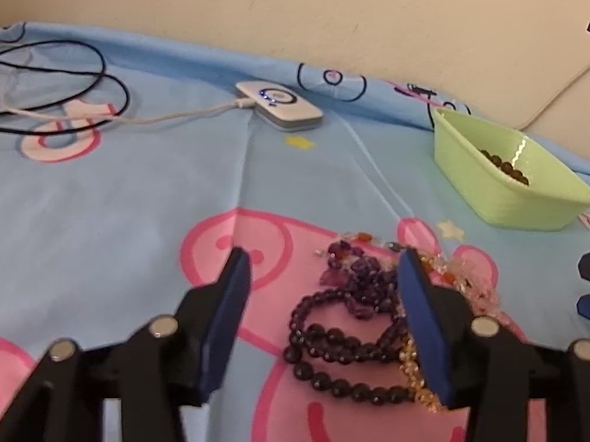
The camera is 15.3 cm above the work surface.
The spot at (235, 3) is 8.9 cm above the work surface.
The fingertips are 5.6 cm off the work surface.
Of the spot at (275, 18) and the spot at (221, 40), the spot at (275, 18) is higher.
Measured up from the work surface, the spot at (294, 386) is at 0.0 cm.
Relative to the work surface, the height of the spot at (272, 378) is 0.0 cm.
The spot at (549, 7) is 22.7 cm above the work surface.
